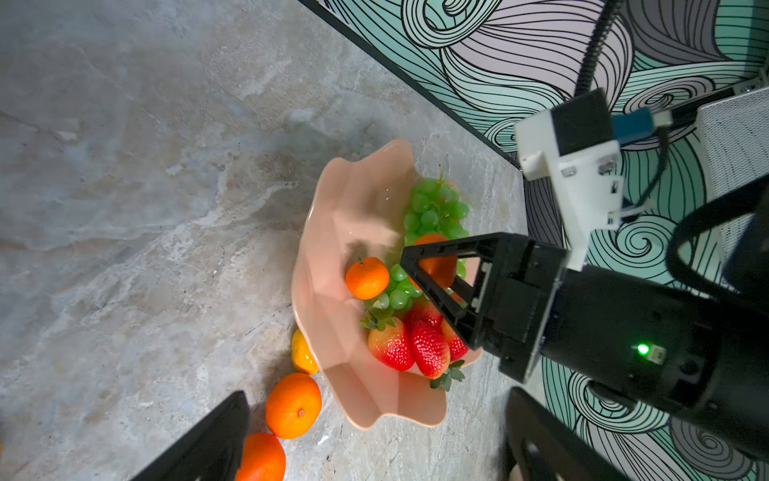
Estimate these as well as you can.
quick check: the fruit bowl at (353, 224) left or right of the tool tip Answer: left
Q: lateral offset of the strawberry at (388, 343) from the end effector's fingertips. Report lengths in cm. Answer: 1.2 right
How far in front of the end effector tip, along its axis, is the strawberry at (388, 343)? Report lengths in cm. Leave out the unit. Answer: 12.6
